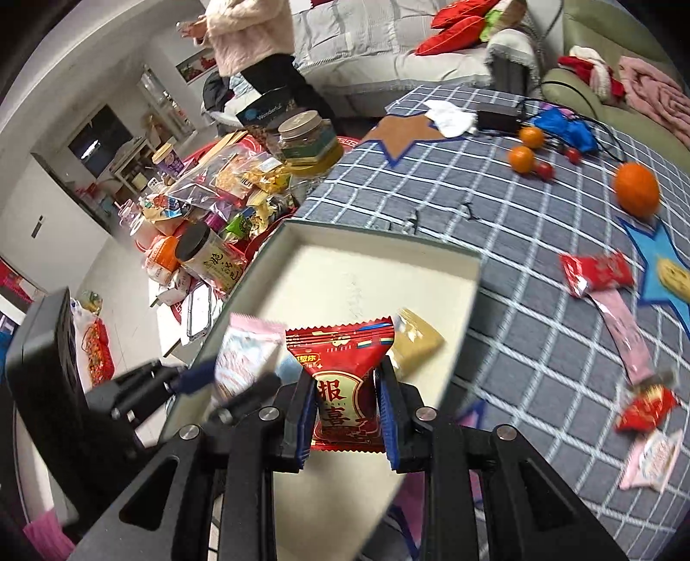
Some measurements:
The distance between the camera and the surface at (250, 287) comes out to 0.260 m.
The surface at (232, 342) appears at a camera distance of 0.173 m.
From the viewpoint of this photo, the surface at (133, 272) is 1.963 m away.
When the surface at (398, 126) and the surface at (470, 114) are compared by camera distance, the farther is the surface at (398, 126).
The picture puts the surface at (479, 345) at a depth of 0.185 m.
